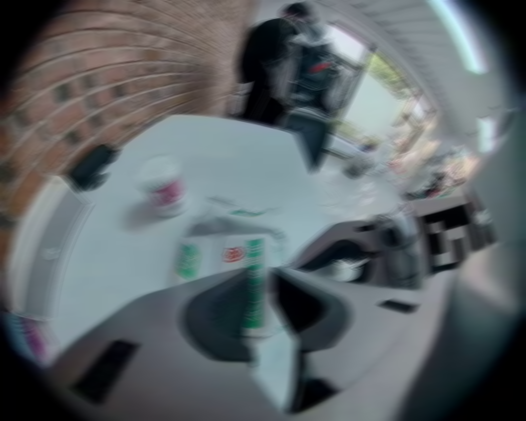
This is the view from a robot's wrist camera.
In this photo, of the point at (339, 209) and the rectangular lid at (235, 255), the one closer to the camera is the rectangular lid at (235, 255).
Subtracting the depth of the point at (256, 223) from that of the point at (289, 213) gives eight centimetres.
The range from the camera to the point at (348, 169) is two hundred twenty centimetres.
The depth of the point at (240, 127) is forty-one centimetres.
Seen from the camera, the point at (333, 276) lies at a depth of seventeen centimetres.
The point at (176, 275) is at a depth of eleven centimetres.
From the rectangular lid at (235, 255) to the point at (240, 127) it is forty-six centimetres.
